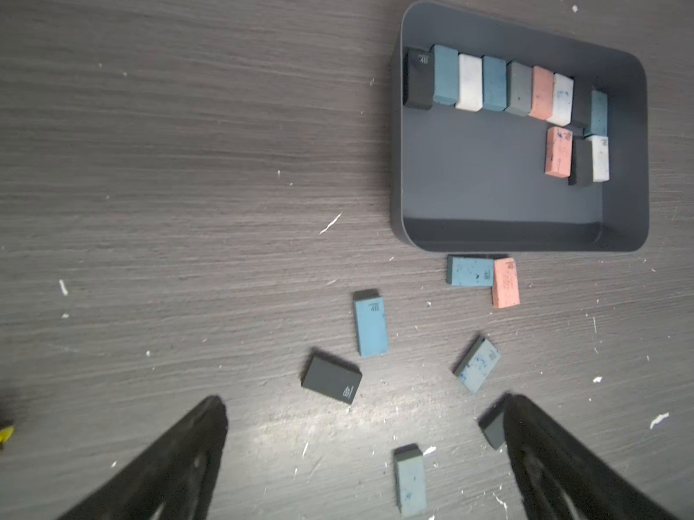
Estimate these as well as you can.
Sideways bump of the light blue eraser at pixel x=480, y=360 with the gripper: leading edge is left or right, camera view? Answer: Right
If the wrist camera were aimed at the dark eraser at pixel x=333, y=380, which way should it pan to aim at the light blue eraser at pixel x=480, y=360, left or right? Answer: Right
